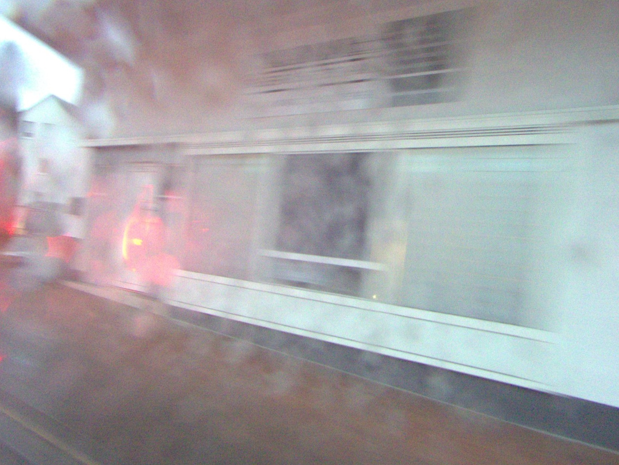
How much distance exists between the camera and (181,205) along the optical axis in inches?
240

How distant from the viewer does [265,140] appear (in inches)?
210

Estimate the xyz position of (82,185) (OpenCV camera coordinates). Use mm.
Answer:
(-4072, -804, 7507)

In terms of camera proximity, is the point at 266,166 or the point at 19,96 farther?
the point at 19,96

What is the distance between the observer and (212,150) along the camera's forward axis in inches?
230

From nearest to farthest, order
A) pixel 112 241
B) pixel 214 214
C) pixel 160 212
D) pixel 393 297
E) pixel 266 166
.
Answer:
1. pixel 393 297
2. pixel 266 166
3. pixel 214 214
4. pixel 160 212
5. pixel 112 241

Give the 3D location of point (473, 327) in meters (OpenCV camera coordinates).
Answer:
(1.58, 0.88, 3.71)

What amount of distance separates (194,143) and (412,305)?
3.93 metres

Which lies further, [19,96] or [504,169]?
[19,96]

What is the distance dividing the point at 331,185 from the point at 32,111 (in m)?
41.6

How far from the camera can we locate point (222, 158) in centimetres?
576

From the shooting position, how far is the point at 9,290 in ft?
22.3

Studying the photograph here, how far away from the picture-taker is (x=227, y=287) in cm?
541

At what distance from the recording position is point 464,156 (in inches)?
158

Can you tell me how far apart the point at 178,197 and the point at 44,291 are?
120 inches

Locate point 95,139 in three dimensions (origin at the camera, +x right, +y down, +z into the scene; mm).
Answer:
(-3944, -1649, 7723)

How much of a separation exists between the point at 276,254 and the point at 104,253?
381 centimetres

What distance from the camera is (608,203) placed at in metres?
3.32

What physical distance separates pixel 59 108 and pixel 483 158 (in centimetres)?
4169

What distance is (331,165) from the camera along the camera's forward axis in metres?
4.77

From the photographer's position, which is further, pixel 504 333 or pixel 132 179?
pixel 132 179

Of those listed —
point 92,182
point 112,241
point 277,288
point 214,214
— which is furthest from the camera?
point 92,182

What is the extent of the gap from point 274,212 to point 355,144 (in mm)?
1338
